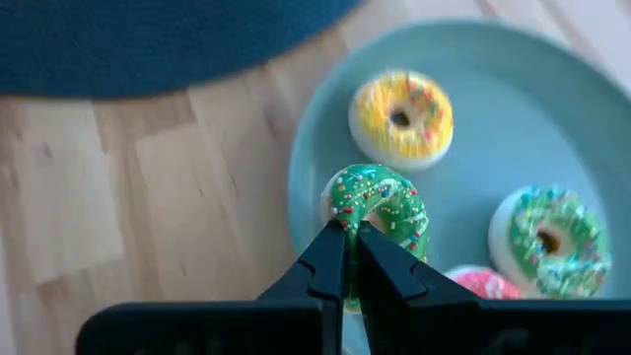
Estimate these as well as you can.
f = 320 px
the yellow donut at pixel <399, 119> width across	0.048m.
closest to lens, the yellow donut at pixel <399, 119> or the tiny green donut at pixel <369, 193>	The tiny green donut.
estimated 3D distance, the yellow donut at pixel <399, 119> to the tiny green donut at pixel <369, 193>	0.056m.
